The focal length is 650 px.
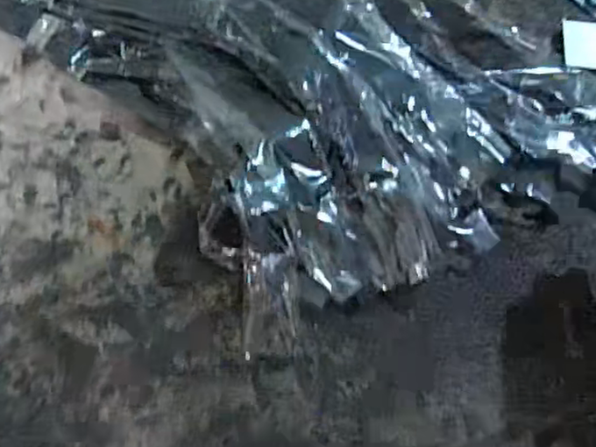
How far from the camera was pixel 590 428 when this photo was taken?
0.424 metres

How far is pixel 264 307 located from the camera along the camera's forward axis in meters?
0.436

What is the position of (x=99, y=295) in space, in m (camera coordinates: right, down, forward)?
(-0.136, 0.050, 0.461)

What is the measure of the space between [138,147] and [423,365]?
262mm

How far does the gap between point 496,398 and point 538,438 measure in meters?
0.037

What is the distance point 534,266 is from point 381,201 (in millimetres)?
118

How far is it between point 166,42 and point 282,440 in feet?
0.961

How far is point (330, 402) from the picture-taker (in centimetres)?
43.0

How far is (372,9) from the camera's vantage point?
452mm

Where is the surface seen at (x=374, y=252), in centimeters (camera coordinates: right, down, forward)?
(5.4, 2.0, 44.6)

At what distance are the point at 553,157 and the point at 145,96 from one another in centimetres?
30.2

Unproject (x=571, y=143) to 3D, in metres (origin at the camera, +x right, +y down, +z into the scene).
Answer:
(0.196, -0.057, 0.457)

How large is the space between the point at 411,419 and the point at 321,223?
143 mm

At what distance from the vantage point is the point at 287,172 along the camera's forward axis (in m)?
0.436

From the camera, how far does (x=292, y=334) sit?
0.437 m

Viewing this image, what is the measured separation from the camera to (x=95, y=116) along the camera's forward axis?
1.662ft

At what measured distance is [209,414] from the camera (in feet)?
1.425

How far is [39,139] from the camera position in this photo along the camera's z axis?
0.503 meters
